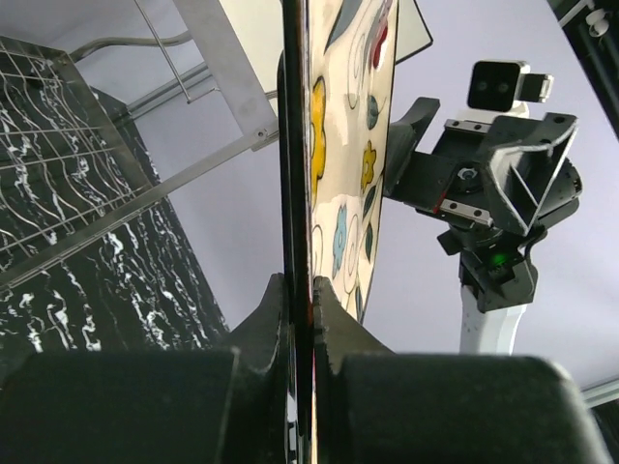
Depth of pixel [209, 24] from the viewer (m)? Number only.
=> 0.271
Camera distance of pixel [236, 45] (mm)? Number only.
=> 275
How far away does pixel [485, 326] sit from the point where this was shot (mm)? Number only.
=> 436
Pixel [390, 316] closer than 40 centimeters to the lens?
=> no
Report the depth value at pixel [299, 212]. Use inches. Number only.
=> 3.9
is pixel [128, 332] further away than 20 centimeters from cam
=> yes
